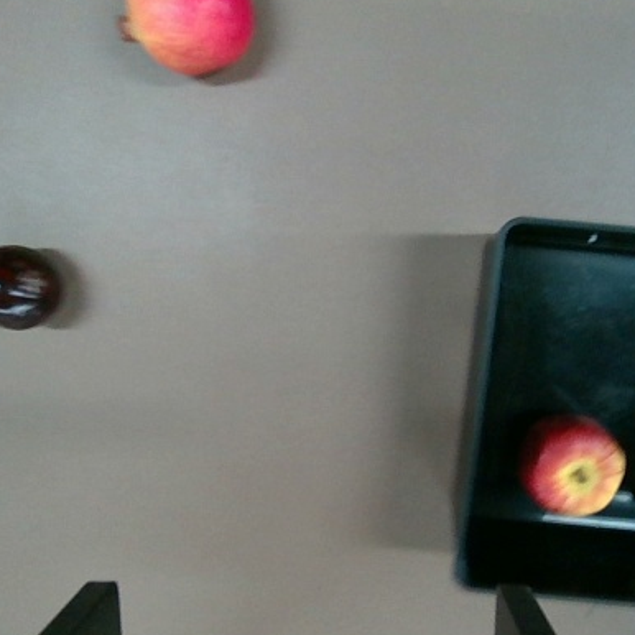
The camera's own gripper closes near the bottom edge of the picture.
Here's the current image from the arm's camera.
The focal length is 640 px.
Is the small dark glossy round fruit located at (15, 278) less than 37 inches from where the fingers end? yes
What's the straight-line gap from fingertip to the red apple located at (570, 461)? roughly 12.4 inches
